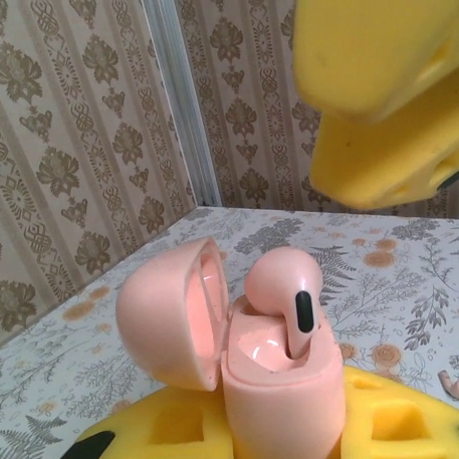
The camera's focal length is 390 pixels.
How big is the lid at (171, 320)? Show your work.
True size ≈ 2.4 cm
Endpoints: (166, 383), (177, 247)
Size in pixels = sqrt((177 - 166)^2 + (383 - 247)^2) = 136 px
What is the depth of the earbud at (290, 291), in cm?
7.8
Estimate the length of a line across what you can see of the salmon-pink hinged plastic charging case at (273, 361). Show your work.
True size ≈ 4.2 cm
Endpoints: (167, 251), (341, 432)
Size in pixels = sqrt((341 - 167)^2 + (432 - 251)^2) = 251 px
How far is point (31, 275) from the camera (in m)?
0.545
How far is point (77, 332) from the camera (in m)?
0.481
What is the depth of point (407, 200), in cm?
9.7
